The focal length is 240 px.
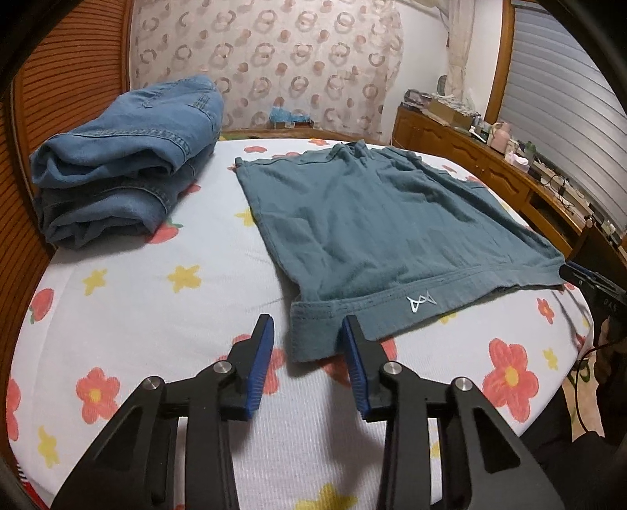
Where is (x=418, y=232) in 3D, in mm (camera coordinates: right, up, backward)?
(102, 28, -204)

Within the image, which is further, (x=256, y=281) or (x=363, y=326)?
(x=256, y=281)

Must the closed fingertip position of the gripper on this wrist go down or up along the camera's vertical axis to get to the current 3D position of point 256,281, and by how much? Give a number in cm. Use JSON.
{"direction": "up", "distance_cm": 2.3}

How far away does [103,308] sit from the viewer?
11.5 centimetres

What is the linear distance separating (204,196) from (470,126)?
6.701 feet

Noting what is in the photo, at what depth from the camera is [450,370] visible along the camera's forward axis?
11.6 cm

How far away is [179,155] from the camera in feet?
0.55

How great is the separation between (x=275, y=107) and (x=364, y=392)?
2.09 meters

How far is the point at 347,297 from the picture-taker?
0.14 metres

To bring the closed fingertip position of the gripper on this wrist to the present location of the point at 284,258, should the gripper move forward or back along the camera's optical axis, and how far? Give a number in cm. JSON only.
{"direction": "forward", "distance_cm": 3.0}

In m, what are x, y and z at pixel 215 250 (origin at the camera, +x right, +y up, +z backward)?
(-0.065, 0.009, -0.165)

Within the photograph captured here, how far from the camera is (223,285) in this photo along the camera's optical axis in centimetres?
14.5

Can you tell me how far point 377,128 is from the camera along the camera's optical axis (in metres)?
1.92

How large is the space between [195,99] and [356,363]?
30.0 centimetres

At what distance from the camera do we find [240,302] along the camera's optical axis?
138 mm

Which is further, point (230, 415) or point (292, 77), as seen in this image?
point (292, 77)

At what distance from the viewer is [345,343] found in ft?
0.35

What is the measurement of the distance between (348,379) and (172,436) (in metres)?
0.09

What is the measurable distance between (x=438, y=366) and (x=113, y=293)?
0.21m

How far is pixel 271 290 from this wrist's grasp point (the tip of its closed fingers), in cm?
3.2

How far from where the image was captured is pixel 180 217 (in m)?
0.19

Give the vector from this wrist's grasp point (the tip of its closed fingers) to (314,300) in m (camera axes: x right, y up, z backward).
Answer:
(0.005, 0.014, -0.003)

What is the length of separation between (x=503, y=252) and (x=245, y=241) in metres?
0.27

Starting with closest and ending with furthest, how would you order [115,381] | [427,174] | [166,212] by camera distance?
[115,381], [166,212], [427,174]

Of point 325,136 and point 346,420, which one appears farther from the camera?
point 325,136

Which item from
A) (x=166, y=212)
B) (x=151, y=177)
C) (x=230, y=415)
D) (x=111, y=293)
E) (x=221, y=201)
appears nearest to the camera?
(x=230, y=415)

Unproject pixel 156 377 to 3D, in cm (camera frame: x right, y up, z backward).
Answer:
(-5.2, -3.9, -6.5)
